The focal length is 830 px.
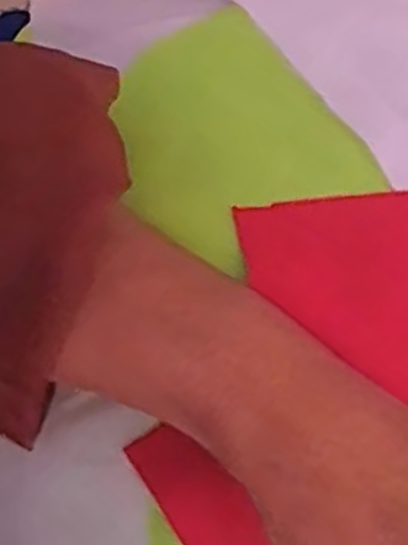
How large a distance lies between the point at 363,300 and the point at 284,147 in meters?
0.059

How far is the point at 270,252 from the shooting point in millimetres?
270

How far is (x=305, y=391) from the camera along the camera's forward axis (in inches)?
8.02

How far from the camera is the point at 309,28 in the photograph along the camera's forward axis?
1.019ft

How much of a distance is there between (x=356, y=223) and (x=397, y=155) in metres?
0.030

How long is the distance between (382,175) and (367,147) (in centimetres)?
1.2

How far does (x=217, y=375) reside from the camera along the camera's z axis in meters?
0.209

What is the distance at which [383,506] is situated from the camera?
0.191m

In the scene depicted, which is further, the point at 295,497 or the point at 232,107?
the point at 232,107

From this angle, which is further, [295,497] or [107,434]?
[107,434]

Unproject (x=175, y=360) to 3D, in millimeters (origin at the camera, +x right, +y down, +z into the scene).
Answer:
(-7, 22, 214)

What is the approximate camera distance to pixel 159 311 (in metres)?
0.219

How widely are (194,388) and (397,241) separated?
3.80 inches

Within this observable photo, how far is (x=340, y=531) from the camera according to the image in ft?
0.628

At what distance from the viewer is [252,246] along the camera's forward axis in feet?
0.887

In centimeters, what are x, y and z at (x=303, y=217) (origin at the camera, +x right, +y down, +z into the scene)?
(3.2, -1.8, 27.5)

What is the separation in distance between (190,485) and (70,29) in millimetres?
178

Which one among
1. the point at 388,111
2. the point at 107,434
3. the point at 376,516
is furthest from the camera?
the point at 388,111

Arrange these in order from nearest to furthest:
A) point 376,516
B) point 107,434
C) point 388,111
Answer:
point 376,516 < point 107,434 < point 388,111

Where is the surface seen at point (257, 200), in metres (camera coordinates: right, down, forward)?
(0.018, -0.024, 0.277)

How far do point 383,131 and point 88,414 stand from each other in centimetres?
13.7

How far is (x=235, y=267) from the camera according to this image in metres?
0.267
